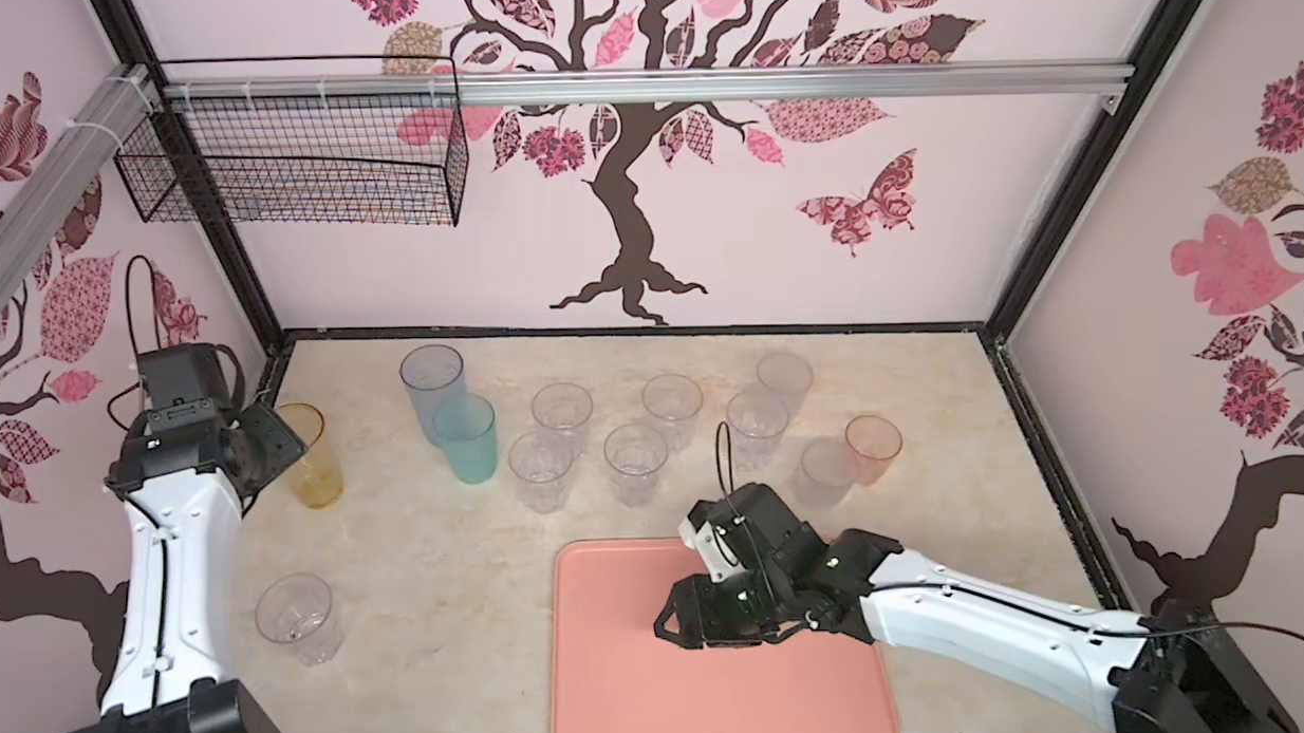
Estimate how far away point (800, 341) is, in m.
1.231
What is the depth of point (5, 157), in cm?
72.1
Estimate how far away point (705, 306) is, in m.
1.249
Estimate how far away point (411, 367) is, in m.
1.018
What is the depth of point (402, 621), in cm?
92.9
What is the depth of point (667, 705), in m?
0.855
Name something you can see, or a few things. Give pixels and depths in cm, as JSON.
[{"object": "teal plastic cup", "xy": [467, 426], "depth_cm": 108.3}, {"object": "blue-grey plastic cup", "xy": [432, 375], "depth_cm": 104.3}, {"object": "black wire basket", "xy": [401, 160], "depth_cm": 81.1}, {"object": "orange-pink cup", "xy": [874, 442], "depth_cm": 100.6}, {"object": "pale pink cup", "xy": [827, 472], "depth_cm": 105.1}]
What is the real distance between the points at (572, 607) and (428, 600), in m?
0.180
